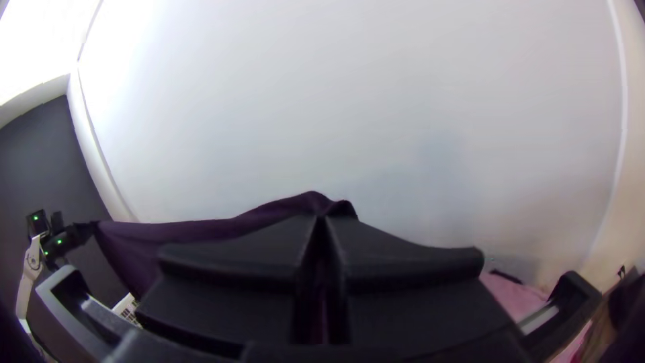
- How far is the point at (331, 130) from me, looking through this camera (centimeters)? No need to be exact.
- About 39 centimetres.
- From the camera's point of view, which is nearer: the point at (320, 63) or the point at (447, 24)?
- The point at (447, 24), I think.
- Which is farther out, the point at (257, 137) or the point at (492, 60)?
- That's the point at (257, 137).
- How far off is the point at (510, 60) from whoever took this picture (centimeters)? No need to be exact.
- 25 centimetres.
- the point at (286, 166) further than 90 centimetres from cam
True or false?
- False.
